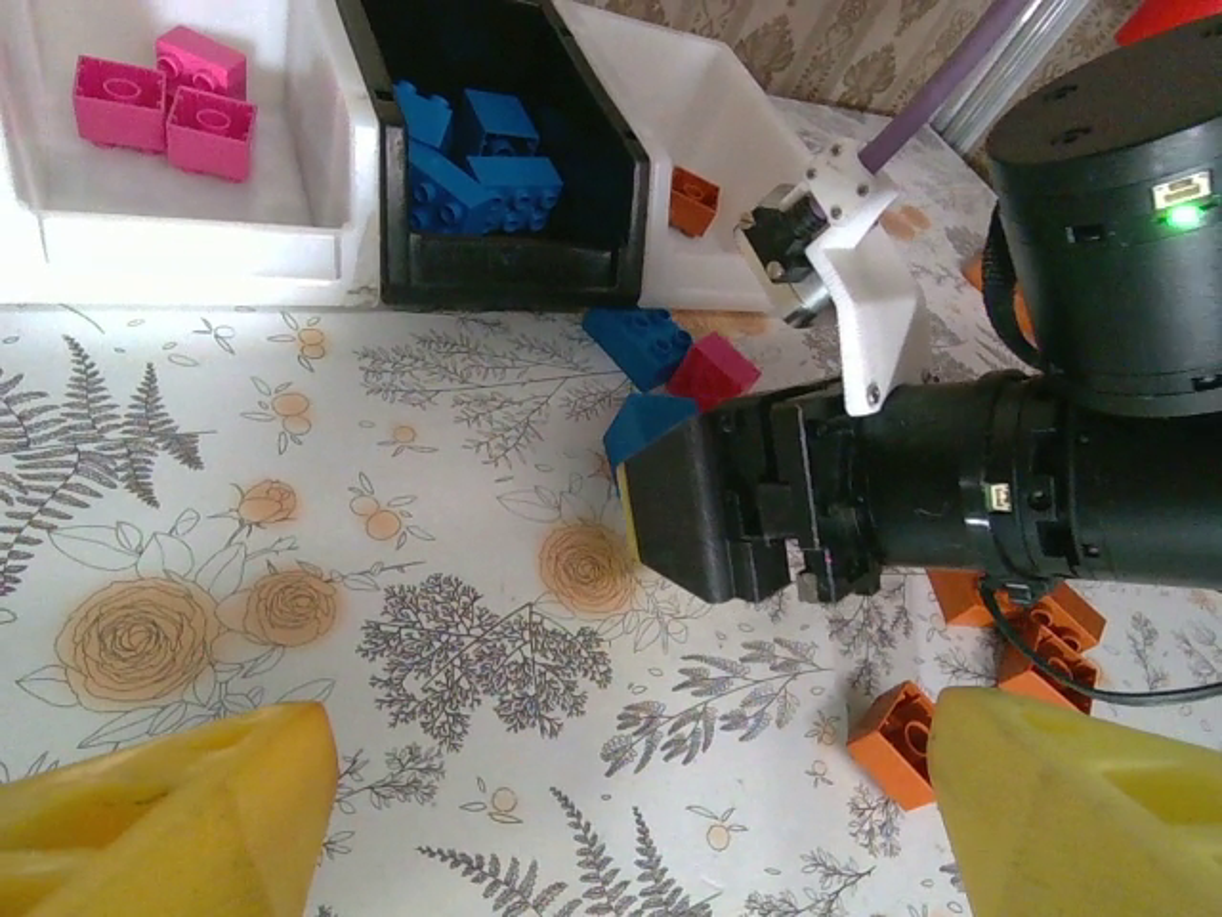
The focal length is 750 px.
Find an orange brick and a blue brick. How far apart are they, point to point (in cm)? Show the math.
Orange brick: pixel (888, 740), depth ≈ 27.5 cm
Blue brick: pixel (646, 344), depth ≈ 35.1 cm
Gap in the image plane ≈ 18.1 cm
Depth gap = 35.1 - 27.5 = 7.6 cm
Distance = √(gap in the image plane² + depth gap²) = √(18.1² + 7.6²) = 19.6 cm
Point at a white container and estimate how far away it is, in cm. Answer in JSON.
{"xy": [104, 228], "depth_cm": 24.1}
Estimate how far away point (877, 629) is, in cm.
32.7
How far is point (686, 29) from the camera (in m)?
0.587
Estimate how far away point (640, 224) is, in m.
0.340
